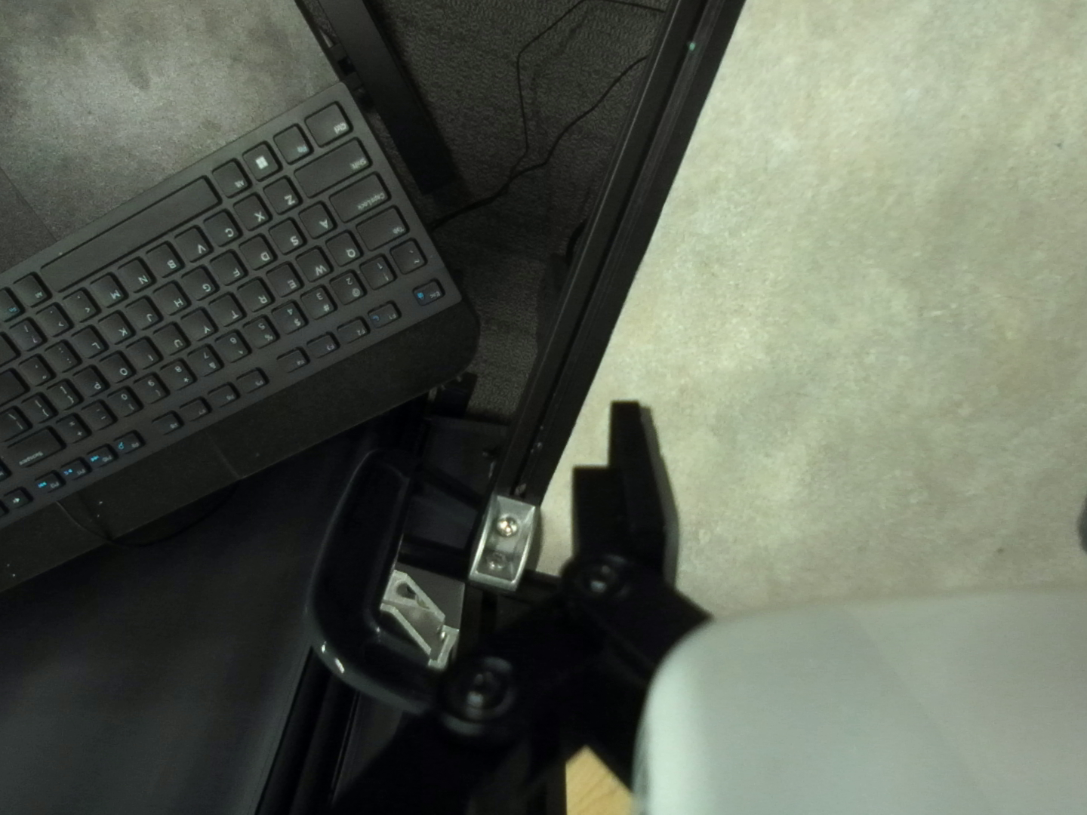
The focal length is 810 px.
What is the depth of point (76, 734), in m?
0.651
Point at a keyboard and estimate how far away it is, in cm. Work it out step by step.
Location: (260, 270)
Endpoints: (38, 254), (150, 455)
Apparent size = √((150 - 38)² + (455 - 254)²) = 230 px
Physical size ≈ 12.7 cm
Distance from the camera = focal length × physical size / apparent size = 810 × 12.7 / 230 = 44.7 cm
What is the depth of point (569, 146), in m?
1.119
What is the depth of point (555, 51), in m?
1.070
